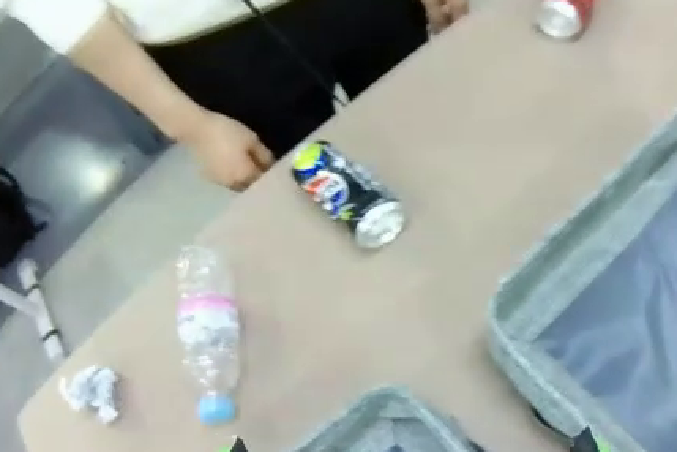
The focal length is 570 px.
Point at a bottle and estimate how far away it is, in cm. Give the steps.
Position in the image: (207, 307)
Edge pixels: (179, 334), (239, 334)
Apparent span = 239 - 179 = 60 px
Real span: about 5.5 cm
Distance = focal length * real span / apparent span = 570 * 5.5 / 60 = 52.2 cm
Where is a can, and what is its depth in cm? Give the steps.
Position in the image: (336, 184)
Edge pixels: (303, 147), (393, 237)
Apparent span = sqrt((393 - 303)^2 + (237 - 147)^2) = 127 px
Real span: about 12.1 cm
Distance = focal length * real span / apparent span = 570 * 12.1 / 127 = 54.3 cm
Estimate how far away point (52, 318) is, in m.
1.759
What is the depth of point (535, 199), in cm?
50.3
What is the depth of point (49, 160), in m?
2.024
